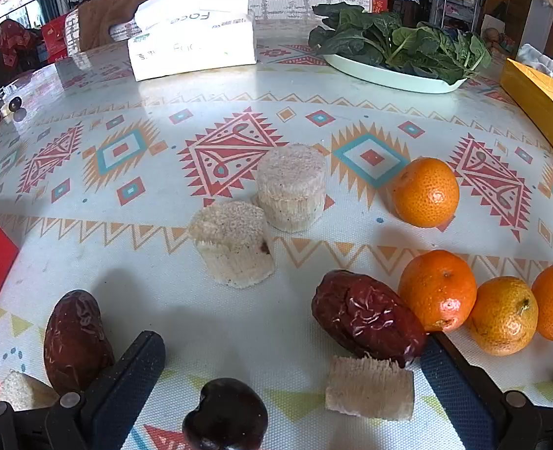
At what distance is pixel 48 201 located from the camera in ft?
0.589

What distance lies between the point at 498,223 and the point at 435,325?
101mm

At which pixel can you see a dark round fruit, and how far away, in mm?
[226, 426], 75 mm

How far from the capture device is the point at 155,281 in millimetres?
134

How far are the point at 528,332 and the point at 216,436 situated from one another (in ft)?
0.390

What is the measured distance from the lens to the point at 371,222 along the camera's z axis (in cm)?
15.1

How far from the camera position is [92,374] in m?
0.083

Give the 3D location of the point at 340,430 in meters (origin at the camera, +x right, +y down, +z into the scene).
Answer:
(0.023, 0.074, 0.089)

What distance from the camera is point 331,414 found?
93 millimetres

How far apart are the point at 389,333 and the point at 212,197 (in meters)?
0.118

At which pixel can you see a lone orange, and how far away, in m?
(425, 192), 0.127 m

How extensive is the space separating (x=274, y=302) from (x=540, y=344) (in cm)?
13.7

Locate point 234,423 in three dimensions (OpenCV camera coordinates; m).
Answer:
(-0.014, 0.059, 0.076)

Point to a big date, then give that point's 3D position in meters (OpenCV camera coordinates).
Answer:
(366, 318), at (0.030, 0.031, 0.094)

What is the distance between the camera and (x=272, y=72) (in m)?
0.284

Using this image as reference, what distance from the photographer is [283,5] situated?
637mm

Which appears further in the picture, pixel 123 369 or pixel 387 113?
pixel 387 113

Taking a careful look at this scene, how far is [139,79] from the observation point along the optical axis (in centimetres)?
29.4

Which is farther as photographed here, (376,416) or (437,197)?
(437,197)

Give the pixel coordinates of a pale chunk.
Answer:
(25, 391)

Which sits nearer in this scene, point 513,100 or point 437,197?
point 437,197
